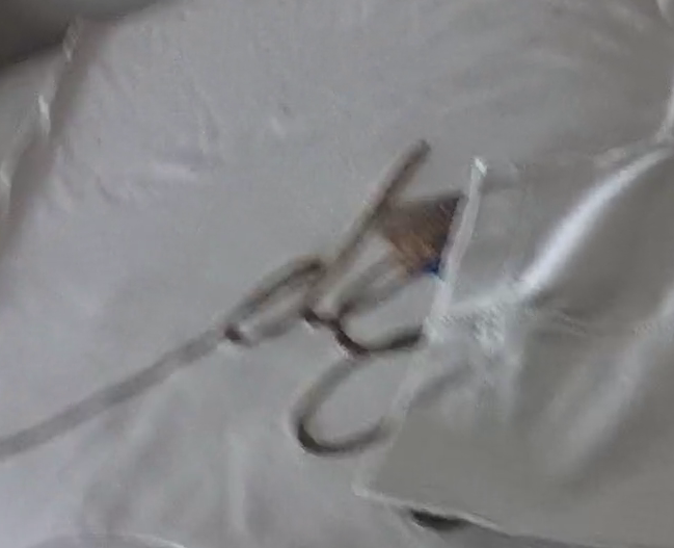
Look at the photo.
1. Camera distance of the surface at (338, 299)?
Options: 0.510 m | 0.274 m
0.274 m
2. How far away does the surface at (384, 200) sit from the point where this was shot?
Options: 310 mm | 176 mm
310 mm
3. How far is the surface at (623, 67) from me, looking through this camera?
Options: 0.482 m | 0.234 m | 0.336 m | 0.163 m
0.336 m
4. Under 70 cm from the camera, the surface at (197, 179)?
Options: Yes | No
Yes
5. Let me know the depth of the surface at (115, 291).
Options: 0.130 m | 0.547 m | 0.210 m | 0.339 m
0.339 m
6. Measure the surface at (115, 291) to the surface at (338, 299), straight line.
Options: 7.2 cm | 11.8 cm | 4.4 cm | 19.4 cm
11.8 cm
